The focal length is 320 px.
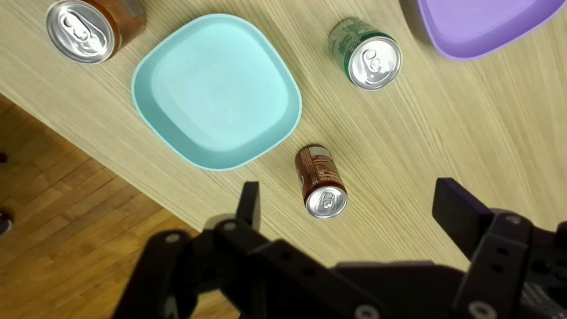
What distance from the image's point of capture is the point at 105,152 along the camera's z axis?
0.45m

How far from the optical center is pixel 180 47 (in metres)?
0.39

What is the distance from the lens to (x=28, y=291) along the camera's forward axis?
163.3 centimetres

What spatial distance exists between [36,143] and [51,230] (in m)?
0.45

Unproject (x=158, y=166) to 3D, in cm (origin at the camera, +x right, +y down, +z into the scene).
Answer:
(-18.5, 1.0, 47.0)

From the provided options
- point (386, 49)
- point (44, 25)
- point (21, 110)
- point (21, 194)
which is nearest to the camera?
point (386, 49)

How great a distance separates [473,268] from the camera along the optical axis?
0.09 metres

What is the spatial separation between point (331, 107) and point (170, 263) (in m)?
0.38

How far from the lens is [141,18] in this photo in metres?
0.34

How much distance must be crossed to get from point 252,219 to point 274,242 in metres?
0.03

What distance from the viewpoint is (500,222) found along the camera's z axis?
11.8 cm

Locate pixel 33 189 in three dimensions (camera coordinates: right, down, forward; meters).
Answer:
(-1.014, 0.121, 1.309)

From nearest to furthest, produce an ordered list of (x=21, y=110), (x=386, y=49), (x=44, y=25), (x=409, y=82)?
(x=386, y=49) → (x=44, y=25) → (x=409, y=82) → (x=21, y=110)

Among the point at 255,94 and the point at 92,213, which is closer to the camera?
the point at 255,94

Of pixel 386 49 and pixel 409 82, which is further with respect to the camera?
pixel 409 82

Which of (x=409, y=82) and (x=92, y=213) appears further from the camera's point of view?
(x=92, y=213)

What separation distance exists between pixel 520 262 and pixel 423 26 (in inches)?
15.03

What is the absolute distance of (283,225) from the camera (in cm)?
55.9

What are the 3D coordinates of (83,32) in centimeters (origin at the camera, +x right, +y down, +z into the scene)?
(-16.7, -10.5, 26.8)

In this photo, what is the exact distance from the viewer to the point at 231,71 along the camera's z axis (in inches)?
15.96

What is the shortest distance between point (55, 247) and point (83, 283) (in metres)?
0.27

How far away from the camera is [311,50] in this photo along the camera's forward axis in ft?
1.33

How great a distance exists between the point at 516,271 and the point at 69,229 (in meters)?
1.71
